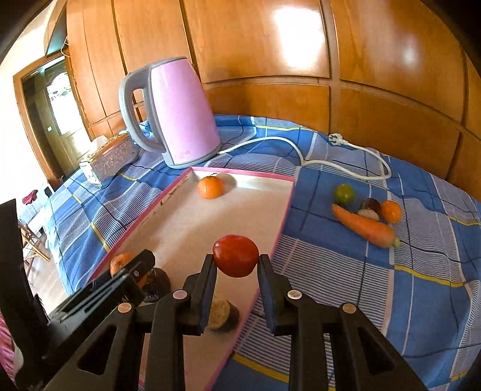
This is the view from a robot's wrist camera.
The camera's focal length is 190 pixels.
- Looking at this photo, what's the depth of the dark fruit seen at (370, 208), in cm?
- about 20.0 centimetres
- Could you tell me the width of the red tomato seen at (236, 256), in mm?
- about 29 millimetres
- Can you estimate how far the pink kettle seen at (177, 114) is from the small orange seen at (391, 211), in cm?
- about 40.7 centimetres
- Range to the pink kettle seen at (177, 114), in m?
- about 0.317 metres
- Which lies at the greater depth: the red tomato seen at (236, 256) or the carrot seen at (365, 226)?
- the carrot
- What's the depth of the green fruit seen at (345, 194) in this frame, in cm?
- about 23.6 centimetres
